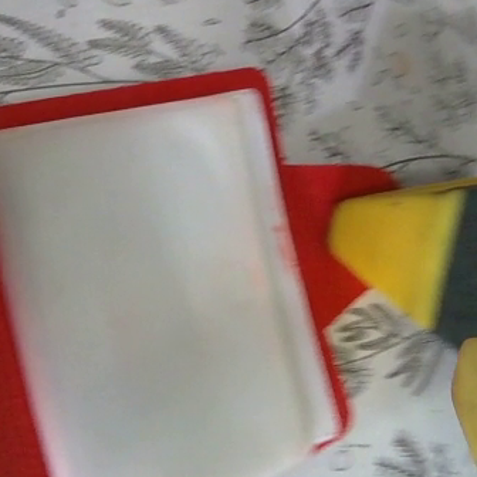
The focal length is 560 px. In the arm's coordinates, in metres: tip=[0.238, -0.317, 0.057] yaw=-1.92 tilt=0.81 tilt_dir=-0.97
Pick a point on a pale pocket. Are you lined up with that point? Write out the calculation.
Pale pocket: pixel (135, 254)
Spot straight below the gripper: (95, 349)
Error right in the image ≈ 0.008 m
Error up in the image ≈ 0.021 m
Image right, in the arm's axes = (cos(yaw), sin(yaw)) = (cos(-1.92), sin(-1.92)) = (-0.342, -0.940)
Image up, in the arm's axes = (-sin(yaw), cos(yaw)) = (0.940, -0.342)
Move = error right × image right + error up × image up = 0.008 × (-0.342, -0.940) + 0.021 × (0.940, -0.342) = (0.017, -0.015) m
New position = tip + move = (0.238, -0.317) + (0.017, -0.015) = (0.255, -0.332) m
Length of the move = √(0.017² + (-0.015)²) = 0.023 m
Lined up (within 0.02 m)? 0.023 ≥ 0.02, so no
